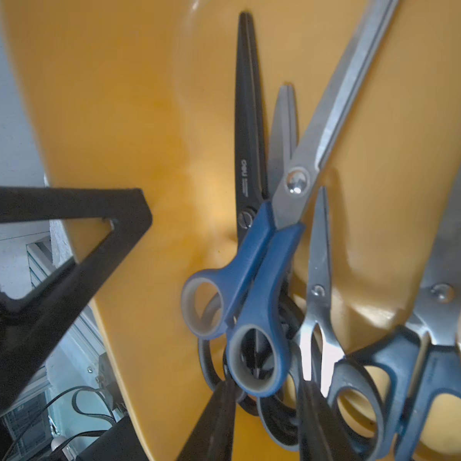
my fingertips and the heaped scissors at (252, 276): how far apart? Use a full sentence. Right now, the heaped scissors at (252, 276) are 4.1 cm from the gripper tips.
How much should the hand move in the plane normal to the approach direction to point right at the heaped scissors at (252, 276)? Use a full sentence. The sideways and vertical offset from the gripper's axis to the heaped scissors at (252, 276) is 0.8 cm left and 2.3 cm up.
